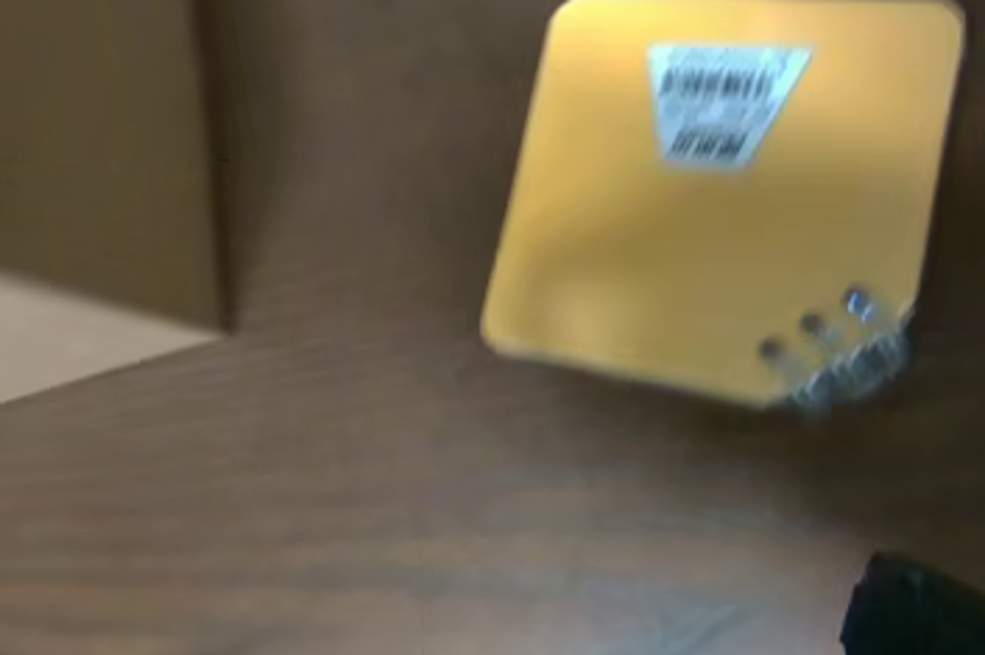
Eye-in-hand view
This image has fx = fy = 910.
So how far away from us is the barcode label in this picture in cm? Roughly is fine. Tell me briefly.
Along the camera's viewing axis, the barcode label is 18 centimetres out.
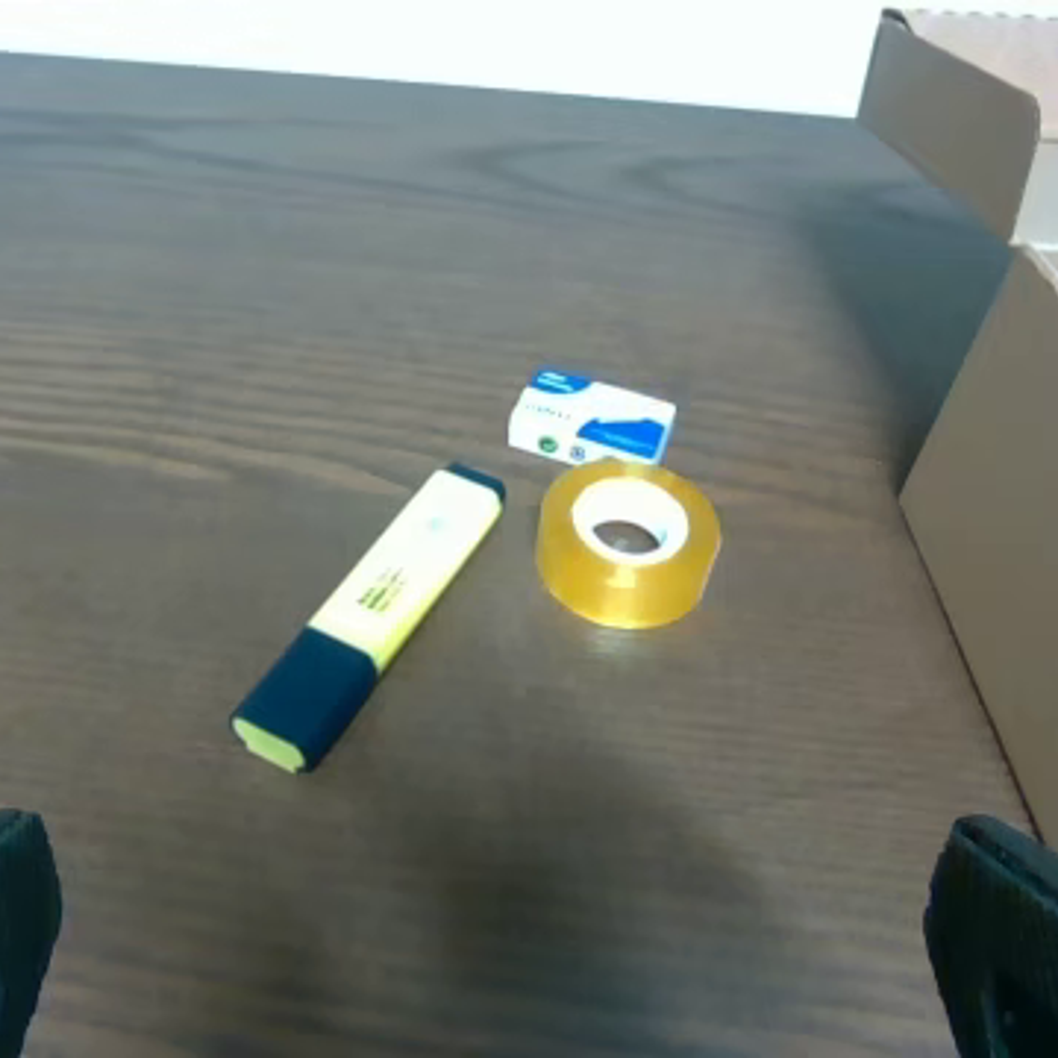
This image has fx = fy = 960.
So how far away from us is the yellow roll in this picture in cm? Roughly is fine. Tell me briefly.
Along the camera's viewing axis, the yellow roll is 28 centimetres out.
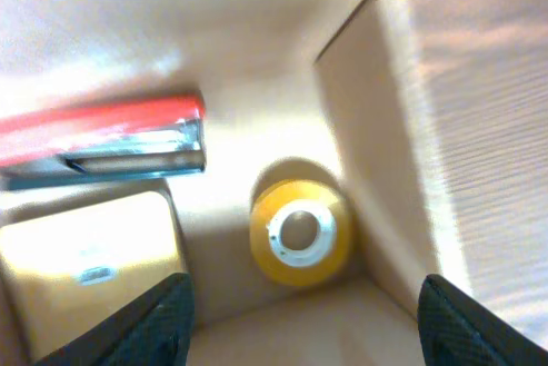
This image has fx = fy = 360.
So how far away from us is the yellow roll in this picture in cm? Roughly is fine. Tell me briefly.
Along the camera's viewing axis, the yellow roll is 19 centimetres out.
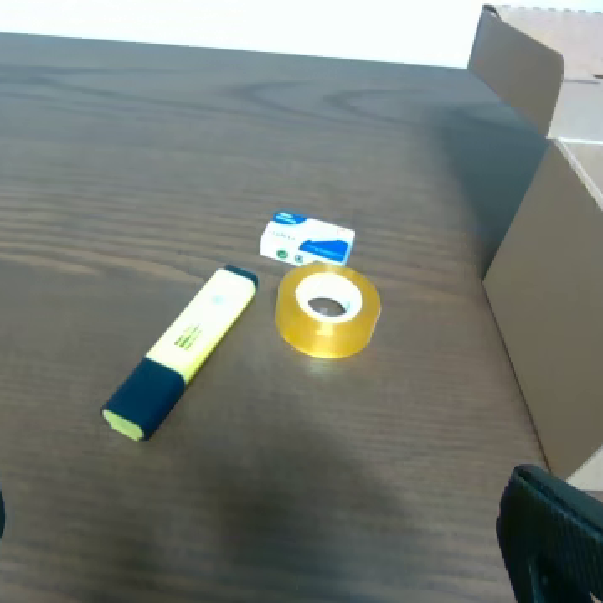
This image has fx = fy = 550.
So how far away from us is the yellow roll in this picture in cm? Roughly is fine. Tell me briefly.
Along the camera's viewing axis, the yellow roll is 28 centimetres out.
